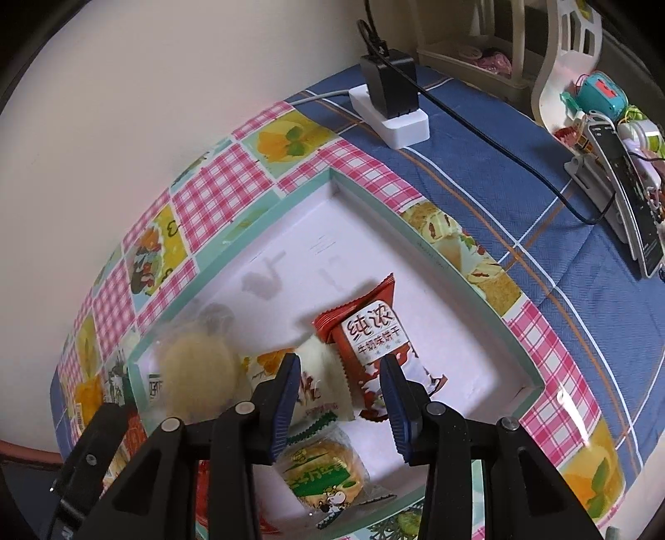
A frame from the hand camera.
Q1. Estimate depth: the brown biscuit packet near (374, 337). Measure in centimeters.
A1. 14.5 centimetres.

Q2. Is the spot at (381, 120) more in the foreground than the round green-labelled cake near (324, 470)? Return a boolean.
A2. False

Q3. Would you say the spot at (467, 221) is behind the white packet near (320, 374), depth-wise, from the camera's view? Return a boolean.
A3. True

